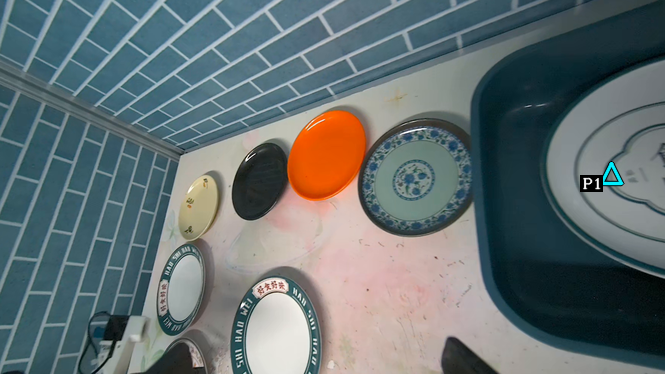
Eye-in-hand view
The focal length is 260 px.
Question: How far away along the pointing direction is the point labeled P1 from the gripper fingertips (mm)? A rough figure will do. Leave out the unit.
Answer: 151

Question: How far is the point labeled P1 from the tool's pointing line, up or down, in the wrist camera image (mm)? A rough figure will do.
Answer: up 11

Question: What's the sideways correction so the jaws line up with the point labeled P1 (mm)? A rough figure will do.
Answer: right 268

